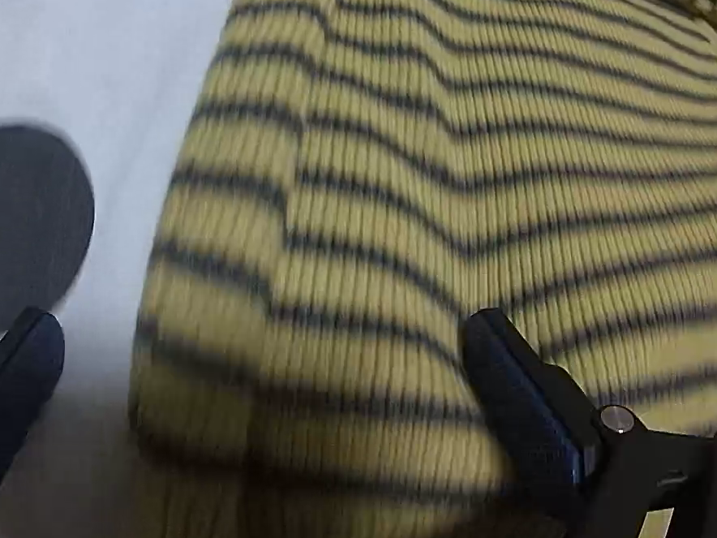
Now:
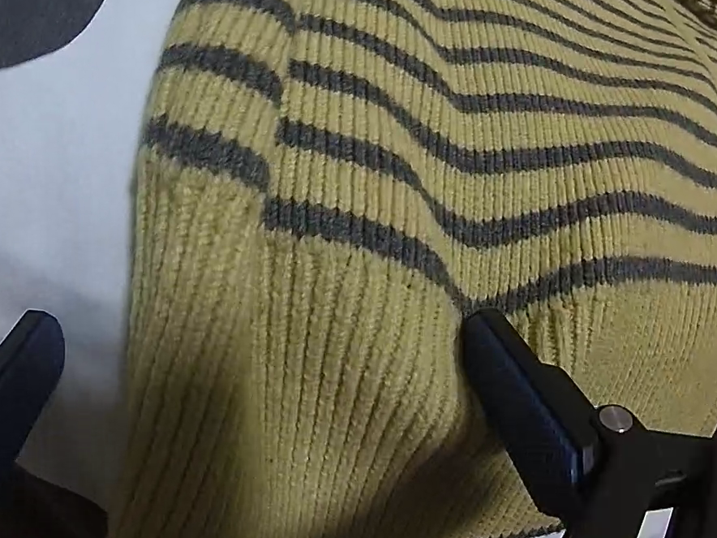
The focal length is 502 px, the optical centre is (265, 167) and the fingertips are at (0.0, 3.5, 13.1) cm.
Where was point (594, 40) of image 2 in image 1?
[640, 126]
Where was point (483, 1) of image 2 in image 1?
[509, 106]
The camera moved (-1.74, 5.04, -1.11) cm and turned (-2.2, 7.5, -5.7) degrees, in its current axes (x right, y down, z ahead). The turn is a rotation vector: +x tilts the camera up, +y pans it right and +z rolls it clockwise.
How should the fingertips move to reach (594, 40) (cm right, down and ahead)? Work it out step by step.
Match in image 1: (640, 126)
Lens distortion: too large to triangulate
Estimated depth: about 16.0 cm
Right of the camera: about 12.8 cm
Down from the camera: about -5.0 cm
Offset = (right, down, depth) - fingertips = (12.8, -5.0, 16.0) - (0.0, 3.5, 13.1) = (12.8, -8.5, 2.9) cm
If I closed now, would that point be between the fingertips? no
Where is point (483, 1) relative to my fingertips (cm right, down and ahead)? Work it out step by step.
Match in image 1: (509, 106)
Lens distortion: too large to triangulate
Estimated depth: about 15.3 cm
Right of the camera: about 7.4 cm
Down from the camera: about -5.7 cm
Offset = (right, down, depth) - fingertips = (7.4, -5.7, 15.3) - (0.0, 3.5, 13.1) = (7.4, -9.2, 2.2) cm
If I closed now, would that point be between the fingertips? no
